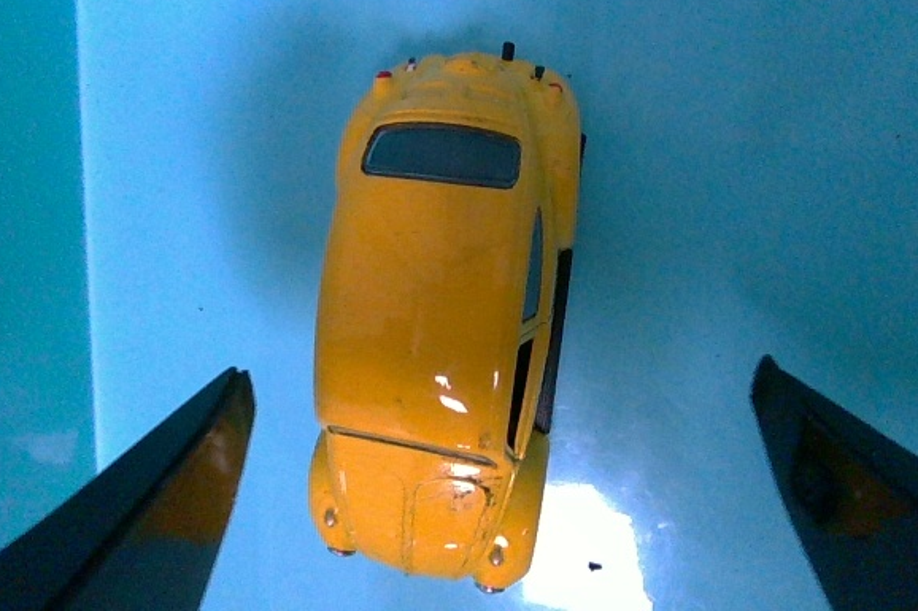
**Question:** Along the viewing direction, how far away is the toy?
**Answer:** 93 mm

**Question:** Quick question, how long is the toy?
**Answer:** 91 mm

